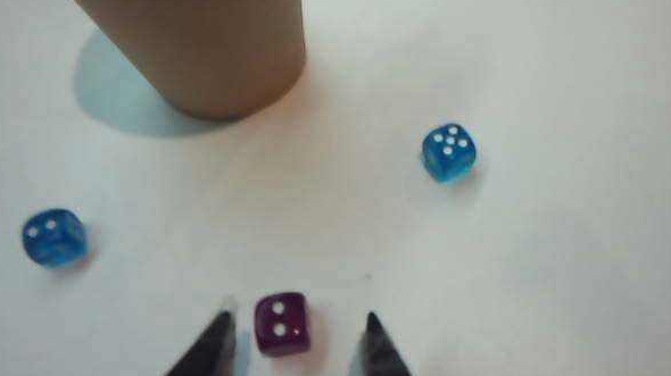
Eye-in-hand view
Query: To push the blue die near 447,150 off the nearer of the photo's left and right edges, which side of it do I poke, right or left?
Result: left
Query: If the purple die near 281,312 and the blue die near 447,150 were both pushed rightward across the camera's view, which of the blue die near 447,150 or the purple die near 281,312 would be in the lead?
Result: the blue die
